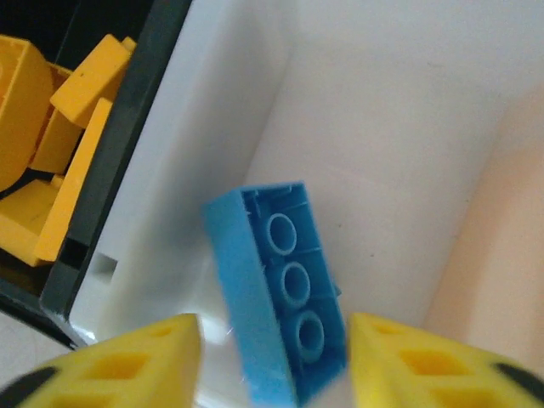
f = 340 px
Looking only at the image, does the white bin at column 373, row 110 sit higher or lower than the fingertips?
In the image, the white bin at column 373, row 110 appears higher than the fingertips.
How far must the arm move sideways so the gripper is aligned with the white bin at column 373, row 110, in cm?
4.6 cm to the right, roughly.
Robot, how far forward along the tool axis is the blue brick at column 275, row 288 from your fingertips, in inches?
About 0.5 in.
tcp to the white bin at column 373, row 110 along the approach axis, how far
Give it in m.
Approx. 0.088 m.
